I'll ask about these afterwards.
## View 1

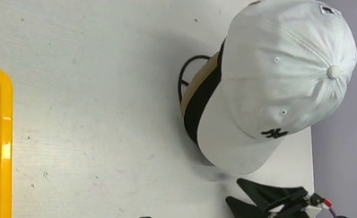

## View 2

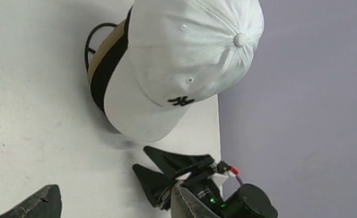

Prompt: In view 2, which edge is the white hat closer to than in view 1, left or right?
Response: Left

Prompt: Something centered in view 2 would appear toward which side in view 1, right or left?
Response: Right

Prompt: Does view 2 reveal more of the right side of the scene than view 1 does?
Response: Yes

